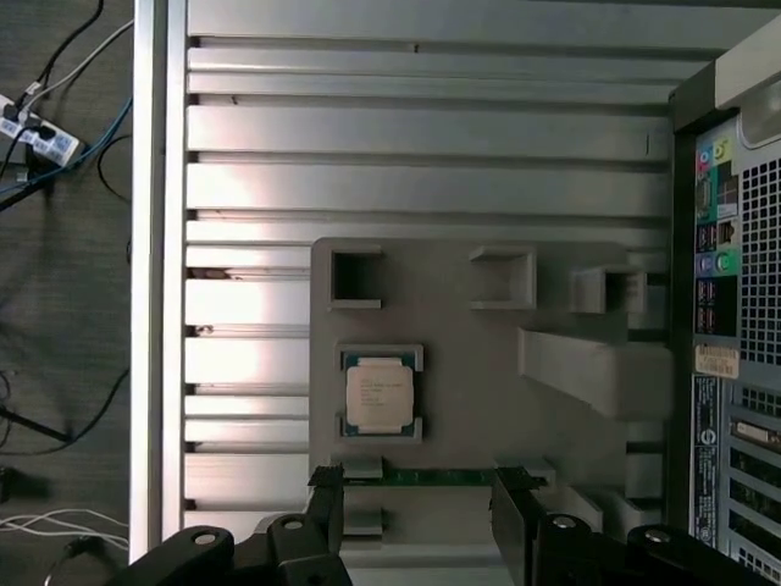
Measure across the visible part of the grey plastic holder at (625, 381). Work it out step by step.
Real size ≈ 2.8 cm
Edges: (590, 407), (598, 343)
Size in pixels = √((598 - 590)² + (407 - 343)²) = 64 px
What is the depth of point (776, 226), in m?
0.25
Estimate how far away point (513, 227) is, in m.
0.34
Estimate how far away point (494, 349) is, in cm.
32.8
